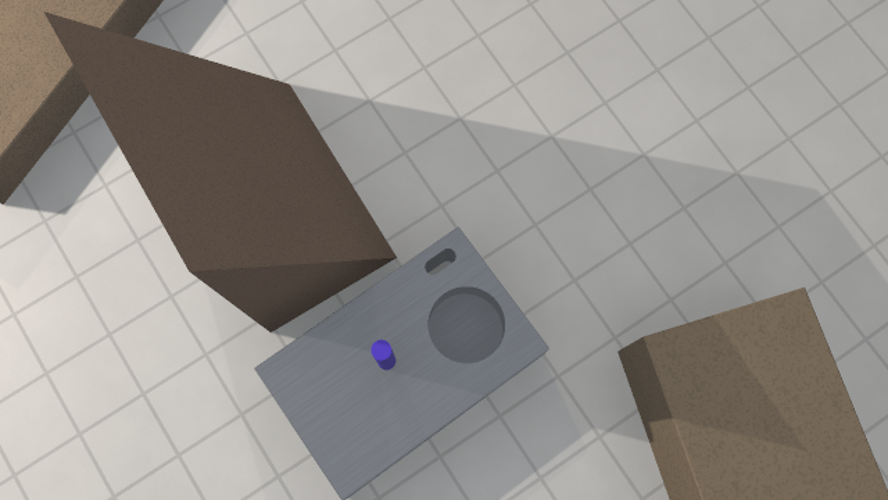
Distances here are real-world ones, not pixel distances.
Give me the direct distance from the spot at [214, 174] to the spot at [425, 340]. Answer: ~0.138 m
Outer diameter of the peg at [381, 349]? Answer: ~0.009 m
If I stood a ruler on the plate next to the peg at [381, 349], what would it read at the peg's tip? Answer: ~0.046 m
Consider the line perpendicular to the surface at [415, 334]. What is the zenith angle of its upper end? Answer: ~0°
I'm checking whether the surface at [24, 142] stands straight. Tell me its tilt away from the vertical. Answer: ~1°
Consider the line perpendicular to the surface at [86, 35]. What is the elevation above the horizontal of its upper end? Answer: ~27°
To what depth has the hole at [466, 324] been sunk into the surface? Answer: ~0.021 m
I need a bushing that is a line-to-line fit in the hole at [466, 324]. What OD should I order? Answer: ~0.040 m
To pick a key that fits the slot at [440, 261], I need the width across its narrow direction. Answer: ~0.008 m
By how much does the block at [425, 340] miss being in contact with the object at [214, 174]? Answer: ~0.011 m
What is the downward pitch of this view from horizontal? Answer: ~76°
